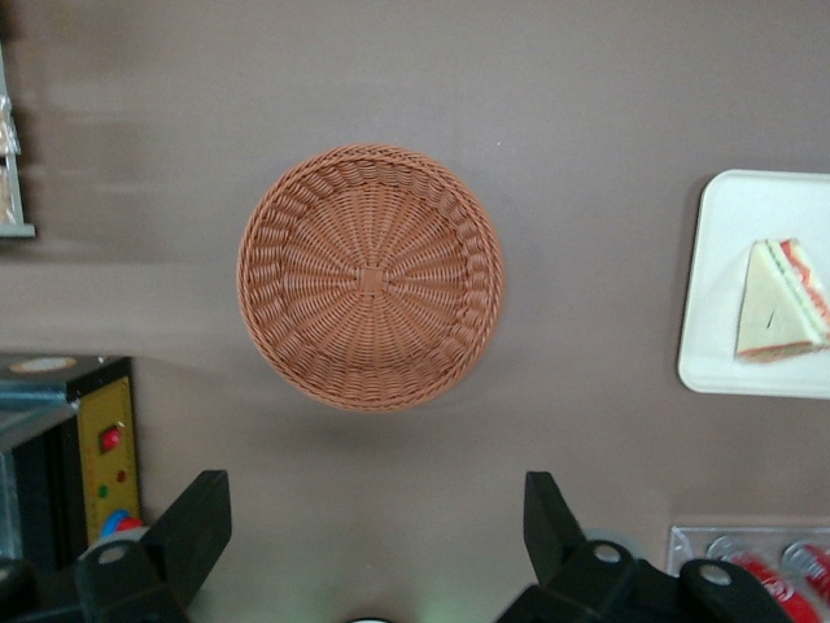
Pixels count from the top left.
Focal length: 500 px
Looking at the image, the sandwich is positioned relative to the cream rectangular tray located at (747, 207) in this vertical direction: down.
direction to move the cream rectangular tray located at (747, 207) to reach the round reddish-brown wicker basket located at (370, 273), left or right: left
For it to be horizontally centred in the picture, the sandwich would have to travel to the left.
